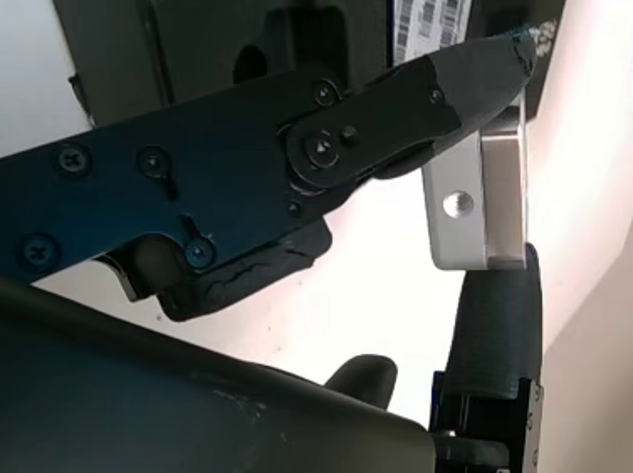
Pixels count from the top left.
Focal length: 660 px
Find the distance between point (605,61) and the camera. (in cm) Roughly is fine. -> 50 centimetres.
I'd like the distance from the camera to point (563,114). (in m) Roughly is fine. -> 0.47 metres.
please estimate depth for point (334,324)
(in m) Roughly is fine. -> 0.33 metres.
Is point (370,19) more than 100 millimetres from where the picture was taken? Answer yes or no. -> Yes.
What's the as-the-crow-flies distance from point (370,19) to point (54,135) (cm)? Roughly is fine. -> 9 centimetres.
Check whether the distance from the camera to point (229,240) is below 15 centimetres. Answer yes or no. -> Yes.
